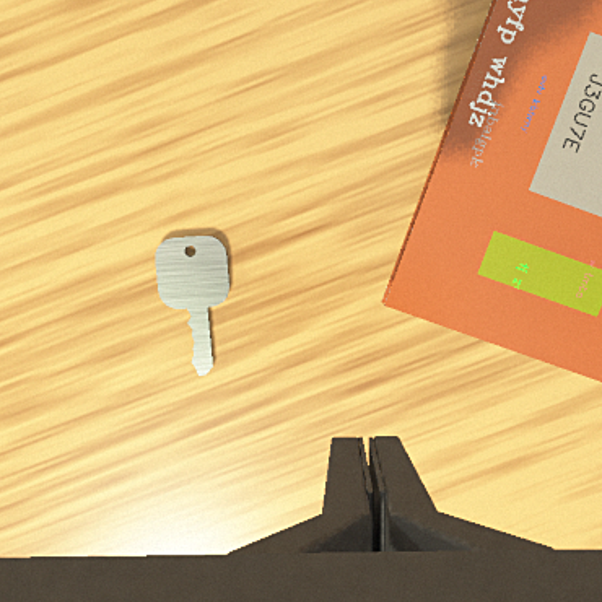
### Please report the distance between the lens and the key @ [194, 287]. Measure in cm.
The depth is 21.0 centimeters.

### If you stretched a string from the key @ [194, 287] straight to pixel [510, 119], how long would it be (cm)?
Best guess: 12.2 centimeters.

### depth of pixel [430, 238]
Measure in cm.
Somewhere near 20.1 centimeters.

### Distance, pixel [428, 298] to pixel [407, 251] (cm)?
1.8 centimeters or so.

### depth from camera for pixel [407, 251]
Measure in cm.
Maybe 20.1 centimeters.

